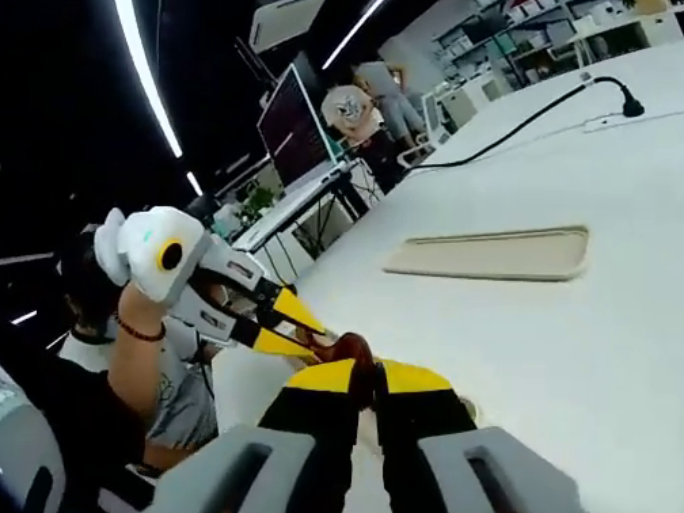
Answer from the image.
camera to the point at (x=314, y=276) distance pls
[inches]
Roughly 19.2in from the viewpoint.
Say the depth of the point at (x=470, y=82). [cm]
Maybe 252.2cm.
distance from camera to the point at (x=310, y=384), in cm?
I'd estimate 8.5cm.
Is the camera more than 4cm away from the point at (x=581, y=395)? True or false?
true
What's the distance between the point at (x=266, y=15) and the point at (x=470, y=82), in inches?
Around 91.0in, point to point.
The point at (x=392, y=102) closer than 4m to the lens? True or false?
true
